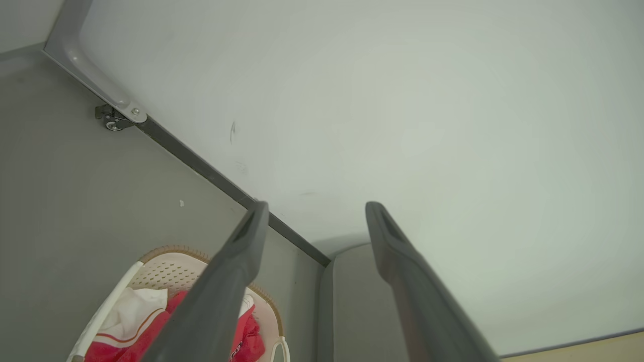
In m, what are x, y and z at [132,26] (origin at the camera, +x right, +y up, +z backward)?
(-0.355, 0.279, -0.448)

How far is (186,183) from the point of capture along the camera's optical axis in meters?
0.620

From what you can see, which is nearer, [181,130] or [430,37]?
[430,37]

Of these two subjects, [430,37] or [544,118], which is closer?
[430,37]

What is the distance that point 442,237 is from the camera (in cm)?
78.3

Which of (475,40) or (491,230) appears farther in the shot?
(491,230)

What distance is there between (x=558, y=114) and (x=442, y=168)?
263mm

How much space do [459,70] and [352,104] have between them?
215mm

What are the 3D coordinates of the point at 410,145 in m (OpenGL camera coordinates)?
(0.210, 0.070, -0.588)

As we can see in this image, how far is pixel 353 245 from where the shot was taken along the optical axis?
842 mm

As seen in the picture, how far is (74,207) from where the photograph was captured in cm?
41.2

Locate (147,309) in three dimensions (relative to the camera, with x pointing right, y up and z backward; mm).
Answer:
(-280, -217, -388)

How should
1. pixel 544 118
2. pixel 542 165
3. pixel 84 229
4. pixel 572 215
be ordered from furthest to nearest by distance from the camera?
pixel 572 215, pixel 542 165, pixel 544 118, pixel 84 229

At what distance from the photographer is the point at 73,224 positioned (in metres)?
0.400

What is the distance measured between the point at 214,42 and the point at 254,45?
0.254 ft

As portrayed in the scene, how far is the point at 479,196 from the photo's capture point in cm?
67.4

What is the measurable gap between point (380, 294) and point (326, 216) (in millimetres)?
259

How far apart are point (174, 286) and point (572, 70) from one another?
86.0 cm

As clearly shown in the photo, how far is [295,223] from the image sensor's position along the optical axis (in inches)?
31.14

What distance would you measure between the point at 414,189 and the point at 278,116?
1.321 feet

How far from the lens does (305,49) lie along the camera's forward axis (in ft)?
1.541

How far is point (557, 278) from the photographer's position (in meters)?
0.901

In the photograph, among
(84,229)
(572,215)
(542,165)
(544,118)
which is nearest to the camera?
(84,229)
